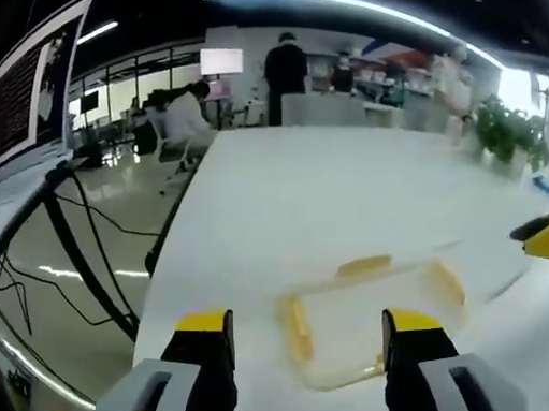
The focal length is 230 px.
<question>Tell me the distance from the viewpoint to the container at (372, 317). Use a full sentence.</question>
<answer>The distance between the camera and the container at (372, 317) comes out to 18.0 centimetres.</answer>
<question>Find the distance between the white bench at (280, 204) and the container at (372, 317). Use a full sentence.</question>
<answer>The estimated distance from the container at (372, 317) to the white bench at (280, 204) is 23.8 centimetres.</answer>
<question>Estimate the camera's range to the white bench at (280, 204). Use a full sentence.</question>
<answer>The picture puts the white bench at (280, 204) at a depth of 37.8 centimetres.</answer>
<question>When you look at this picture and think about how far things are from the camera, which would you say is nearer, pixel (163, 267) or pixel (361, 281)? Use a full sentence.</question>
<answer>Between pixel (163, 267) and pixel (361, 281), the one that comes first in depth is pixel (361, 281).</answer>
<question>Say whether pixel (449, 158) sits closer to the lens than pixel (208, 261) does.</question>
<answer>no</answer>
